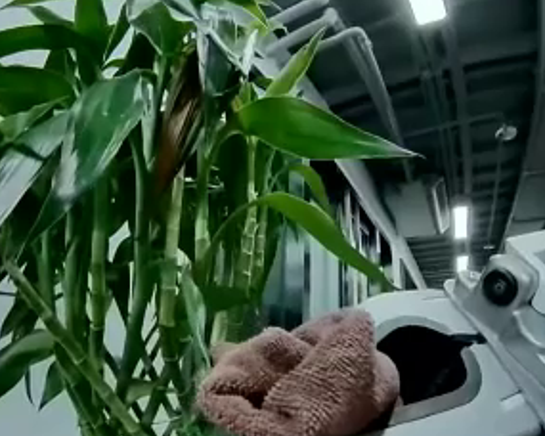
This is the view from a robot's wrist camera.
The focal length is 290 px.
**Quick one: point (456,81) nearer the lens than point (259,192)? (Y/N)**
N

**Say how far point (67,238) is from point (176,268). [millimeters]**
around 161 millimeters

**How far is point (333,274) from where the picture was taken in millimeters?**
around 2064 millimeters

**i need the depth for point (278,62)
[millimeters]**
around 1898 millimeters

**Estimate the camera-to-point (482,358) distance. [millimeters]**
around 107 millimeters

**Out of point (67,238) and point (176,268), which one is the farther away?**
point (67,238)

